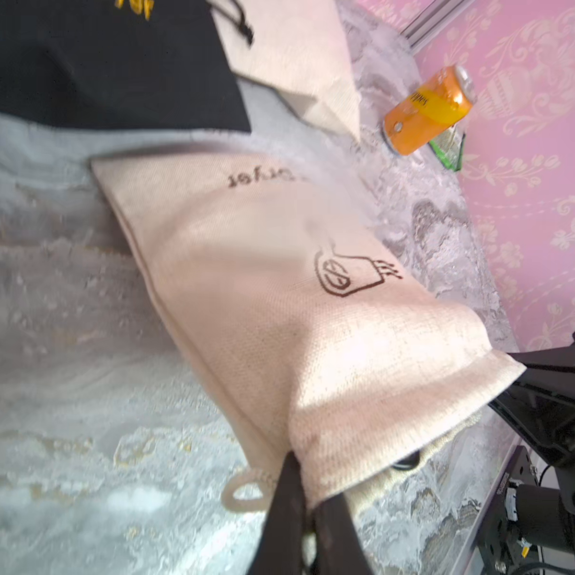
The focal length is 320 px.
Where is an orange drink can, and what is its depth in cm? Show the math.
Pixel: (438, 104)
Endpoints: (414, 91), (444, 130)
Apparent size = √((444 − 414)² + (130 − 91)²) = 49 px
True size ≈ 6.2 cm
Depth = focal length × true size ÷ apparent size = 320 × 6.2 ÷ 49 = 40.5 cm
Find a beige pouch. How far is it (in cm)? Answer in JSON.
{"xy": [298, 58], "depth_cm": 29.0}
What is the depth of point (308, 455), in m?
0.09
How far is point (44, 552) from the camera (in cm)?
15.1
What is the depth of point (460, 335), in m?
0.17
